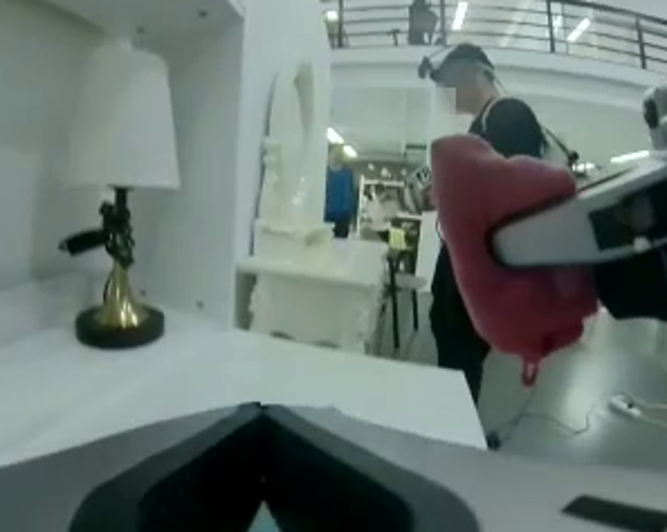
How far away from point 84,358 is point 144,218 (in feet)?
0.891

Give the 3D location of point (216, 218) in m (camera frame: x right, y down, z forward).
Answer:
(-0.180, -0.073, 0.497)

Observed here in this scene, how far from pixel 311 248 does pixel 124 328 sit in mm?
1032

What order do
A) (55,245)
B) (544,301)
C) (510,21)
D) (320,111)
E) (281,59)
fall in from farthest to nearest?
(510,21) > (320,111) > (281,59) > (55,245) > (544,301)

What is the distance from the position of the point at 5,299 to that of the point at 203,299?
0.994 ft

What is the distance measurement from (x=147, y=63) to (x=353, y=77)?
397.9 centimetres

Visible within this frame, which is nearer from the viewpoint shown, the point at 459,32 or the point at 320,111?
the point at 320,111

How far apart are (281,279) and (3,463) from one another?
936 millimetres

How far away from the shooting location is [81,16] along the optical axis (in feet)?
1.141

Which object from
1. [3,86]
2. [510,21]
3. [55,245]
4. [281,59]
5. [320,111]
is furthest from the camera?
[510,21]

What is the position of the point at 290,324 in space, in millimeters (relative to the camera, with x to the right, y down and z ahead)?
(-139, 197, 1119)

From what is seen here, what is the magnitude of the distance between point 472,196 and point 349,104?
4419mm

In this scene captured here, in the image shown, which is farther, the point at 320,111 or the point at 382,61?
the point at 382,61

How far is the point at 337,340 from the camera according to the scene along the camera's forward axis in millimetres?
1100

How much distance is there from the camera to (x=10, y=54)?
0.266 m

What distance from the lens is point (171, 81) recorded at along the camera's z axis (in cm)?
46.2

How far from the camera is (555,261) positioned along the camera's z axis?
16.5 cm

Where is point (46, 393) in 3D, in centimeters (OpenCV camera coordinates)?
(-28.7, 14.3, 25.9)

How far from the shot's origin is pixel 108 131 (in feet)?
1.004

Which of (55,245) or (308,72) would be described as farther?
(308,72)

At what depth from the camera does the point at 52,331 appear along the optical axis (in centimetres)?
37.8

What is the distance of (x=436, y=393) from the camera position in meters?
0.413

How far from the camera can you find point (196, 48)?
17.49 inches
